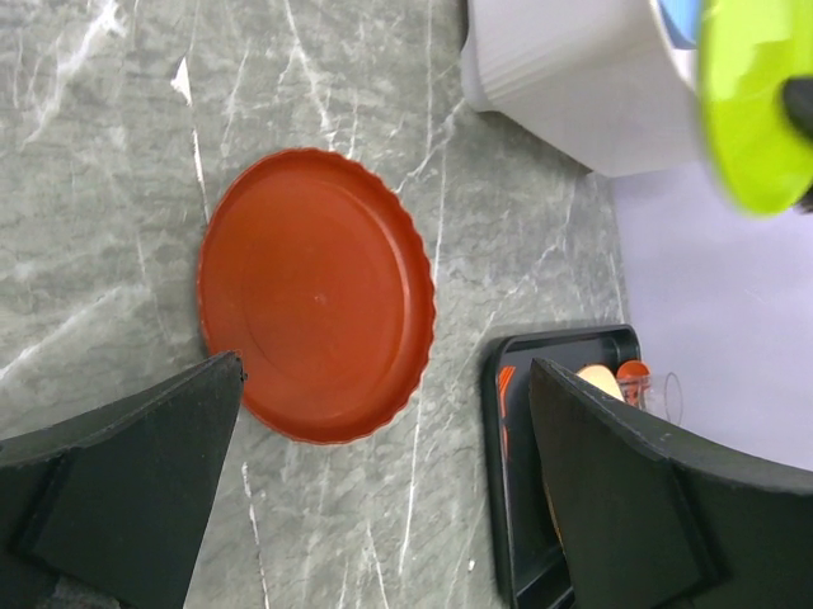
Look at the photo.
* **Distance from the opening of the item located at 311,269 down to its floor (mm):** 16
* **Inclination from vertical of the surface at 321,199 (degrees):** 87
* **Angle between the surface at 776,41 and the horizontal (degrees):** 19
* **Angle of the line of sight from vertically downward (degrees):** 47
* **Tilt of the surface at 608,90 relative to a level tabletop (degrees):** 81
